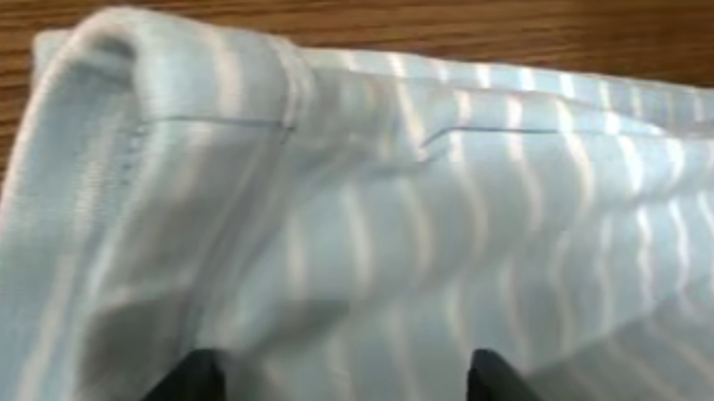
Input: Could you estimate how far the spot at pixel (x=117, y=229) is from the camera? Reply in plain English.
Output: The distance from the camera to the spot at pixel (x=117, y=229) comes out to 10.1 cm.
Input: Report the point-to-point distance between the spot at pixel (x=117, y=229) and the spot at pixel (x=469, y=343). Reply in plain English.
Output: The distance separating the spot at pixel (x=117, y=229) and the spot at pixel (x=469, y=343) is roughly 6.2 cm.
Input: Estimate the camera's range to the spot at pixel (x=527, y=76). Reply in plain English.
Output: The photo places the spot at pixel (x=527, y=76) at a depth of 14.8 cm.
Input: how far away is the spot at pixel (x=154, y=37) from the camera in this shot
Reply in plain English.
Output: From where the picture was taken, the spot at pixel (x=154, y=37) is about 10.9 cm away.
